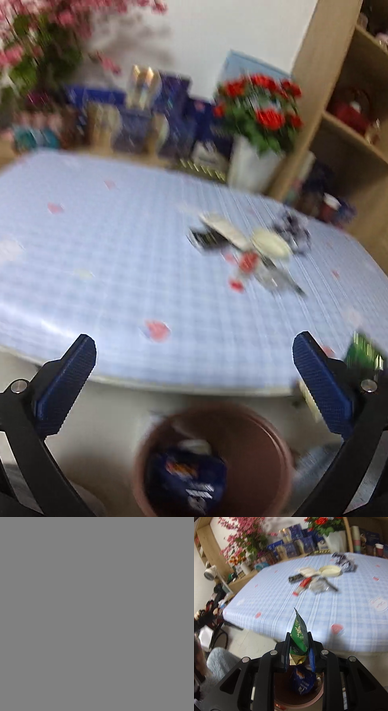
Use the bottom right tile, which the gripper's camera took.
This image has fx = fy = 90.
Q1. Is the shallow cream round lid at (329,571) located more distant from the camera compared to the blue checked tablecloth at (350,612)?
A1. Yes

Q2. What's the distance from my viewpoint to the small black flat packet at (296,578)? Reply in plain English.
A2. It's about 14.2 inches away.

Q3. Which sits in front relative to the camera, the dark utensil at (331,585) or point (237,570)? Reply in plain English.
A3. the dark utensil at (331,585)

Q4. Where along the depth axis is point (243,554), counting from the camera? Reply in plain English.
A4. About 35.0 inches from the camera.

